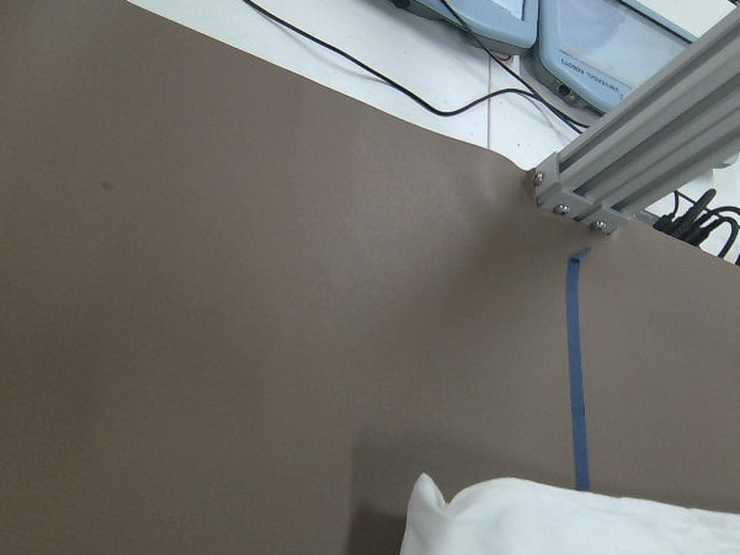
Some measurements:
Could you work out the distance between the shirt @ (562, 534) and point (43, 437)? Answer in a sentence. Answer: The distance from the shirt @ (562, 534) to point (43, 437) is 23.7 cm.
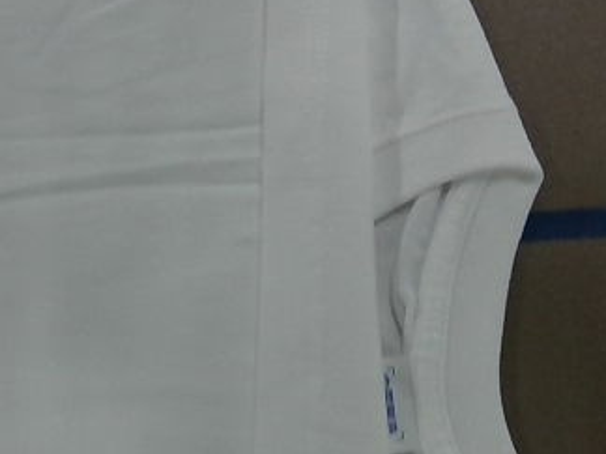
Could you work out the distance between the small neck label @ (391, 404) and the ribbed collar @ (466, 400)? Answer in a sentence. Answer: The distance from the small neck label @ (391, 404) to the ribbed collar @ (466, 400) is 2.3 cm.
